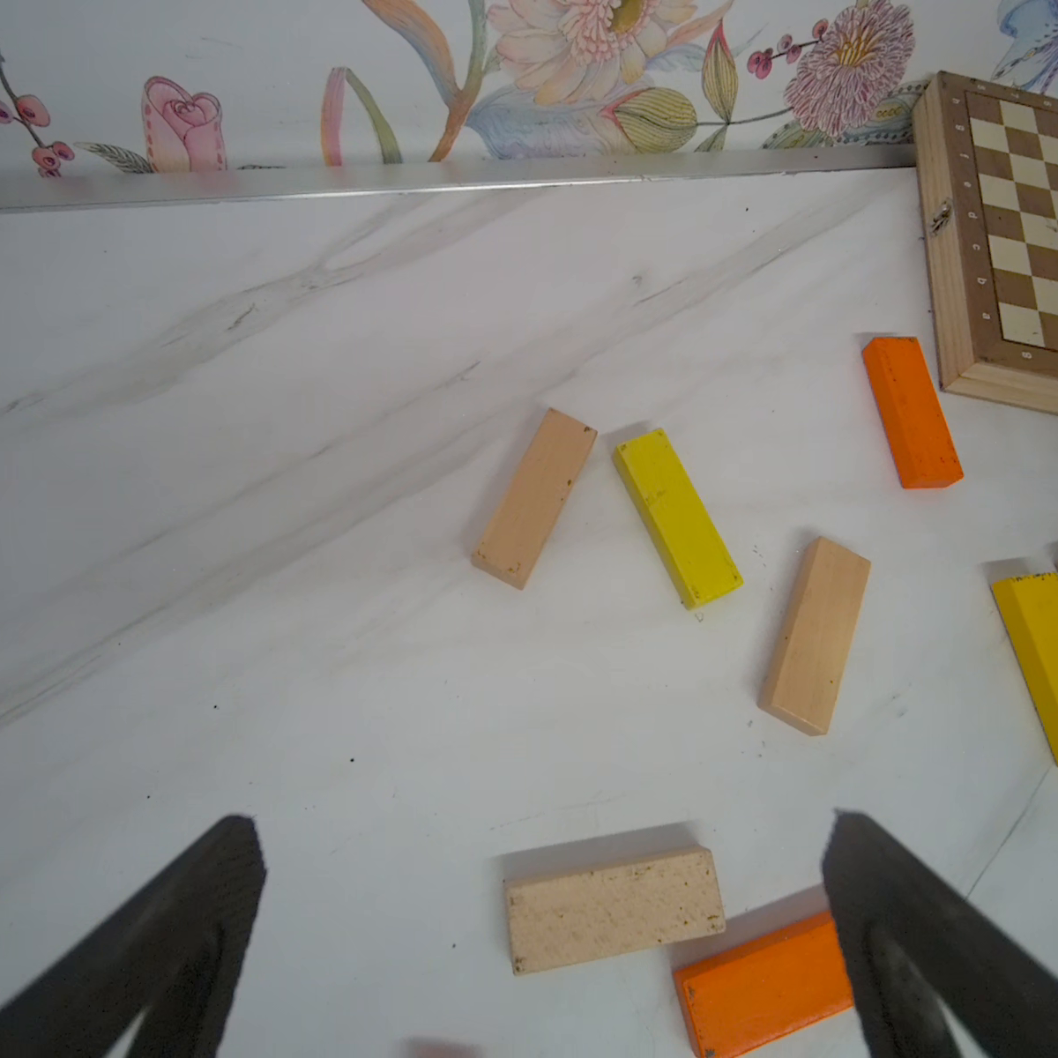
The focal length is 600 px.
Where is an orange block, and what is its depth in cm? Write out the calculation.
Position in the image: (916, 428)
Edge pixels: (885, 337), (935, 486)
Apparent size = √((935 − 885)² + (486 − 337)²) = 157 px
Physical size ≈ 9.0 cm
Distance from the camera = focal length × physical size ÷ apparent size = 600 × 9.0 ÷ 157 = 34.4 cm
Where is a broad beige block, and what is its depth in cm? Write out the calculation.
Position in the image: (581, 916)
Edge pixels: (509, 929), (719, 890)
Apparent size = √((719 − 509)² + (929 − 890)²) = 214 px
Physical size ≈ 8.7 cm
Distance from the camera = focal length × physical size ÷ apparent size = 600 × 8.7 ÷ 214 = 24.4 cm
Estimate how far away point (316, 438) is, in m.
0.313
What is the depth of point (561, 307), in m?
0.359
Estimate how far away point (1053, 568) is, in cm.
33.2
